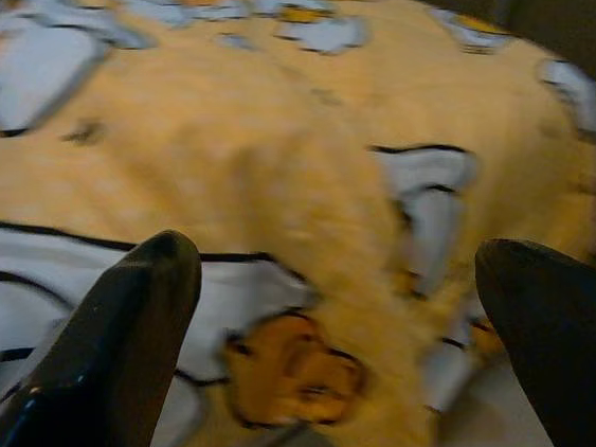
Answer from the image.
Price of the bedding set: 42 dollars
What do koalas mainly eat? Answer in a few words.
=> Eucalyptus leaves
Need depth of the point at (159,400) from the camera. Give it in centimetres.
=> The distance from the camera to the point at (159,400) is 8.1 cm.
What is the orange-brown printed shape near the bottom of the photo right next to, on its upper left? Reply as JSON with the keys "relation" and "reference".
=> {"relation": "next to", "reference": "large white printed shape"}
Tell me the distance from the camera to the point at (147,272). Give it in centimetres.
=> Along the camera's viewing axis, the point at (147,272) is 7.7 cm out.
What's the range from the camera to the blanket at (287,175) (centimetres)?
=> From the lens, the blanket at (287,175) is about 29.1 cm away.
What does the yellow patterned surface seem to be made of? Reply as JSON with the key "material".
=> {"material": "fabric"}
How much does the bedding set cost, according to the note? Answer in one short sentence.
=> The bedding set costs 42 dollars.
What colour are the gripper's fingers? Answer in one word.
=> Black
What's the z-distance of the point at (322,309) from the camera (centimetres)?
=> In camera coordinates, the point at (322,309) has a depth of 31.4 cm.
